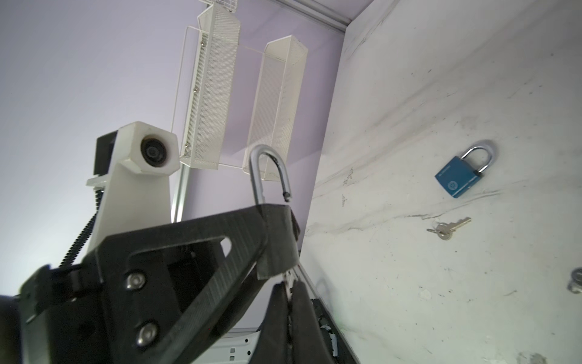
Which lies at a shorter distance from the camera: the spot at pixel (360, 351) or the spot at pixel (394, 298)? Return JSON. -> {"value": "spot at pixel (394, 298)"}
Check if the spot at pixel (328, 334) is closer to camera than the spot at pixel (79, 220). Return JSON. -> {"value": true}
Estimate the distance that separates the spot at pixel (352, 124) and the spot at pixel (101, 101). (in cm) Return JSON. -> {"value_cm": 63.5}
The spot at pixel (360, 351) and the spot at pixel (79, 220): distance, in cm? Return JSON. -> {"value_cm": 72.7}
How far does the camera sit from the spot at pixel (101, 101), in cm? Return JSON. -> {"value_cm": 51.6}
